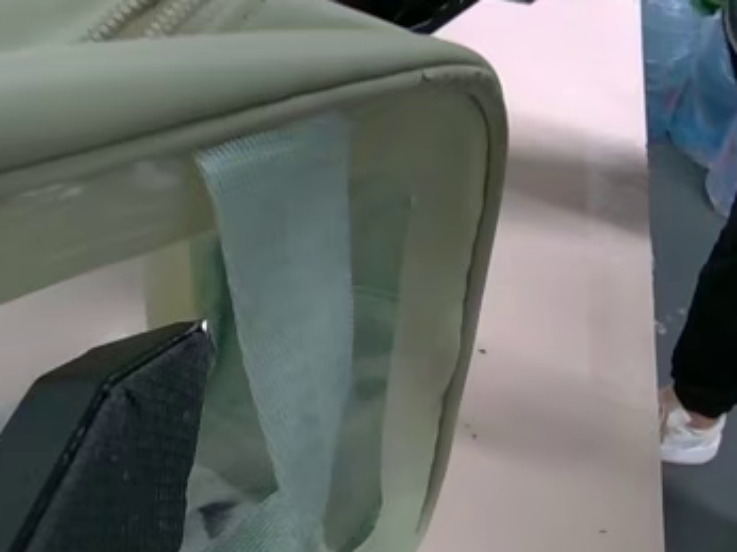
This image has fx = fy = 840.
Depth comparison of point (45,429) and point (459,207): the farther is point (459,207).
The distance from the camera to point (650,399) is 29.3cm.
In camera coordinates, point (650,378) has a depth of 30.2cm.
By my estimate, point (544,484) is 25.6cm from the camera.
Seen from the camera, point (52,137) lies at a depth of 9.6cm.
